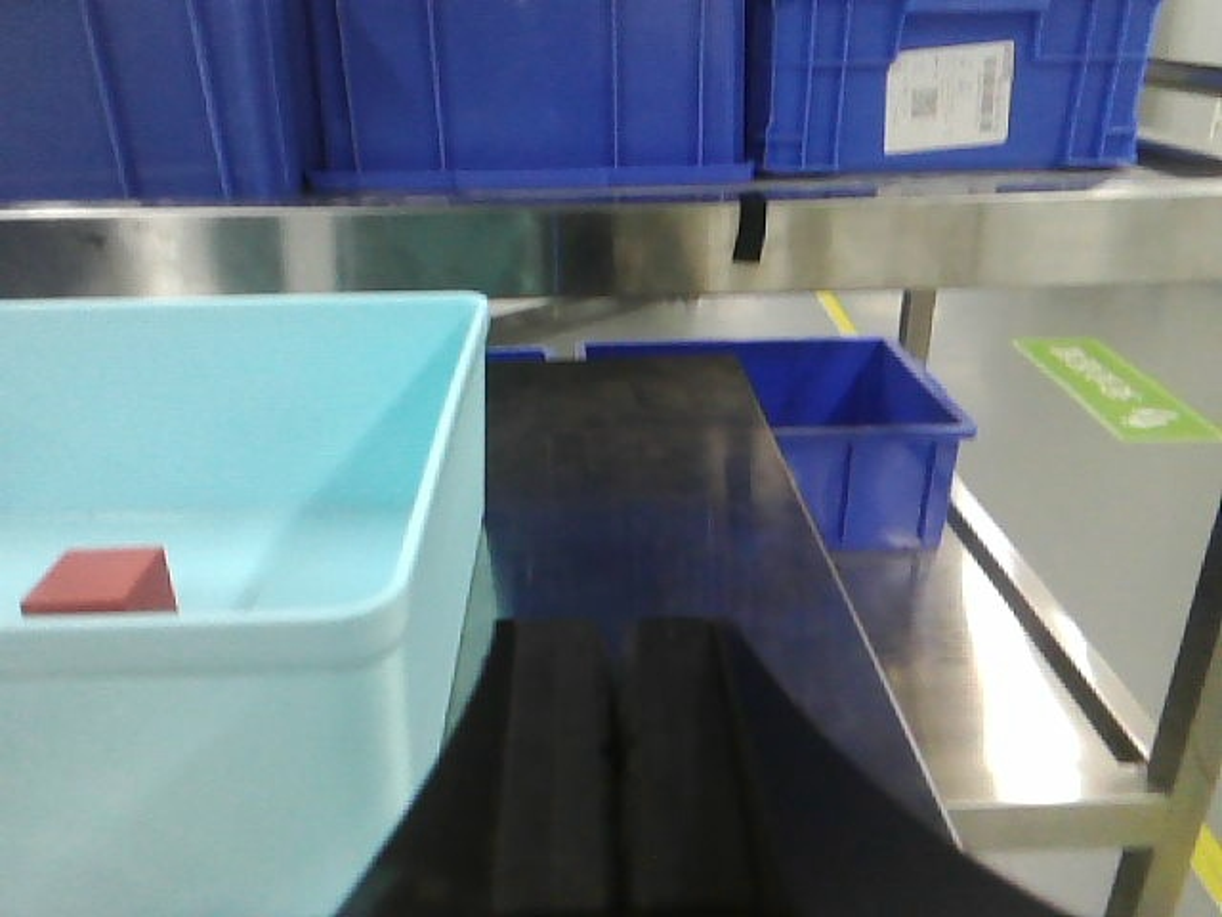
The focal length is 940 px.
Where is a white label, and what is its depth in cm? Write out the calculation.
Pixel: (948, 94)
Opposite edges: (886, 103), (1010, 92)
Size in the image = √((1010 - 886)² + (103 - 92)²) = 124 px
True size ≈ 9.2 cm
Depth = focal length × true size / size in the image = 940 × 9.2 / 124 = 69.7 cm
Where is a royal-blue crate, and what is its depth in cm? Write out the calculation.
Pixel: (850, 86)
Opposite edges: (749, 86), (1138, 86)
Size in the image = 1138 - 749 = 389 px
True size ≈ 29.2 cm
Depth = focal length × true size / size in the image = 940 × 29.2 / 389 = 70.6 cm
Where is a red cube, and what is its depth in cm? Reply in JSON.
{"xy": [96, 581], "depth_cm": 29.1}
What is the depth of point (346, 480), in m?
0.44
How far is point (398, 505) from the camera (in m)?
0.45
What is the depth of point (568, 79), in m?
0.72
